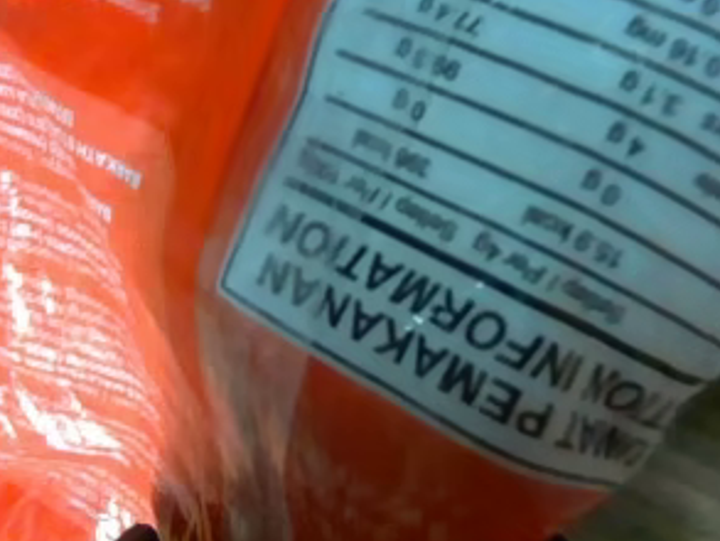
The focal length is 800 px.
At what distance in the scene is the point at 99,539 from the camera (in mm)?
101

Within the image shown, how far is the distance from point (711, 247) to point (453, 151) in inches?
0.89

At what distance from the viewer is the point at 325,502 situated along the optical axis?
76 mm

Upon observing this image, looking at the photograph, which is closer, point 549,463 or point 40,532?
point 549,463

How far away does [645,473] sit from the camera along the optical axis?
0.360ft

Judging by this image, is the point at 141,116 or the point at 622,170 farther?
the point at 141,116

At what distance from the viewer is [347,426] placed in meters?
0.073

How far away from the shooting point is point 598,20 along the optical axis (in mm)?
66

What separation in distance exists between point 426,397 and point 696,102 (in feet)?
0.107

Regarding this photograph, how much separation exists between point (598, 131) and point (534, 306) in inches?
0.59

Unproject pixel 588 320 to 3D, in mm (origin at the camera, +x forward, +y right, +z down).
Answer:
(68, 19, 4)

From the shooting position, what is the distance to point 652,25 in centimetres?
6.5

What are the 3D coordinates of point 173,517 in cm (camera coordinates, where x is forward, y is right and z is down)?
(9.2, -2.2, 2.9)

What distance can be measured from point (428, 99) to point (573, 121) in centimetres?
1.2

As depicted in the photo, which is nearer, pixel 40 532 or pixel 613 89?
pixel 613 89

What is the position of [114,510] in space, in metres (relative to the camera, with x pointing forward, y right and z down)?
(0.100, -0.032, 0.031)

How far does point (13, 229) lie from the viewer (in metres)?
0.099

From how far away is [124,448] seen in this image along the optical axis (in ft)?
0.317

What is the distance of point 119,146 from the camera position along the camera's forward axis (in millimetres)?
91
